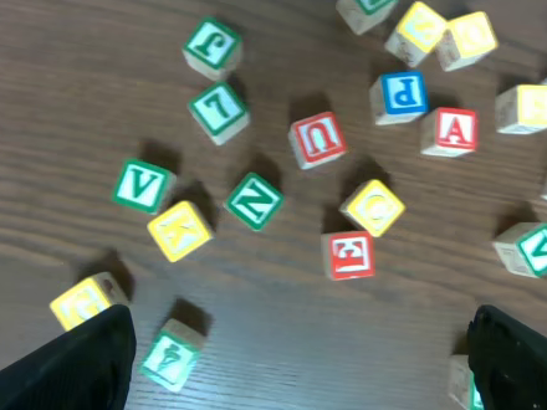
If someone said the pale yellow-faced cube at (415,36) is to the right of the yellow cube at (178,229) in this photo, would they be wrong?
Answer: no
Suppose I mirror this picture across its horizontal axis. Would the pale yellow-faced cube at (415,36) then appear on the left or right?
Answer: right
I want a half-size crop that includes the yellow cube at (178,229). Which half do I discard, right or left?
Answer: right
